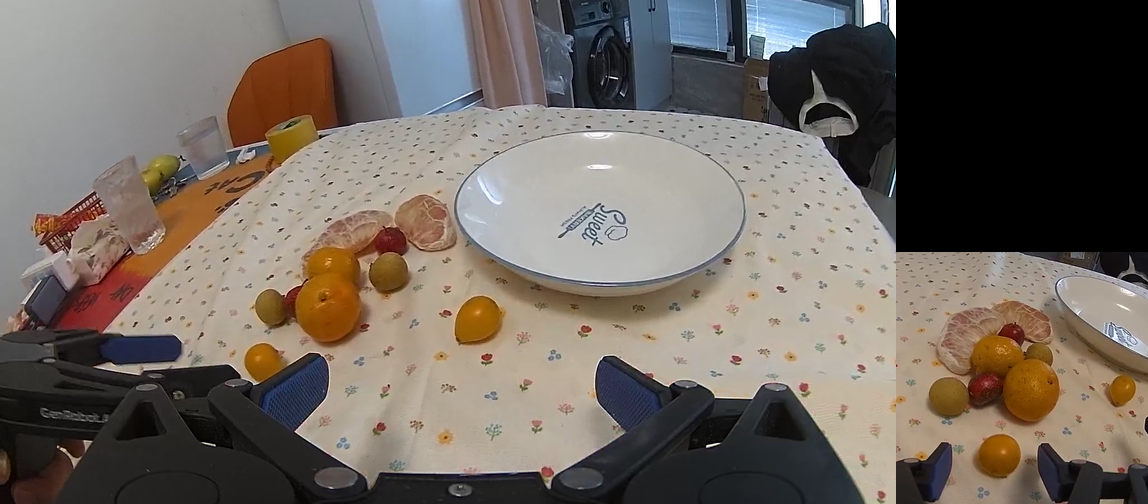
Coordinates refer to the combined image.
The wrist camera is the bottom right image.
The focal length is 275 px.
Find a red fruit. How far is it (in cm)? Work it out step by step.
Position in the image: (985, 388)
Opposite edges: (985, 372), (985, 404)
Apparent size = 404 - 372 = 32 px
Real size ≈ 2.3 cm
Depth = focal length * real size / apparent size = 275 * 2.3 / 32 = 19.8 cm
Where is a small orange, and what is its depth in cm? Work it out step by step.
Position in the image: (999, 455)
Opposite edges: (989, 475), (1009, 435)
Apparent size = sqrt((1009 - 989)^2 + (475 - 435)^2) = 45 px
Real size ≈ 2.7 cm
Depth = focal length * real size / apparent size = 275 * 2.7 / 45 = 16.5 cm
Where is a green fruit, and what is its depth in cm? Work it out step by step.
Position in the image: (949, 395)
Opposite edges: (928, 397), (969, 397)
Apparent size = 969 - 928 = 41 px
Real size ≈ 2.8 cm
Depth = focal length * real size / apparent size = 275 * 2.8 / 41 = 18.8 cm
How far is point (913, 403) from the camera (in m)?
0.194
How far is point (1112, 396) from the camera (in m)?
0.232
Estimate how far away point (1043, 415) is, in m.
0.192
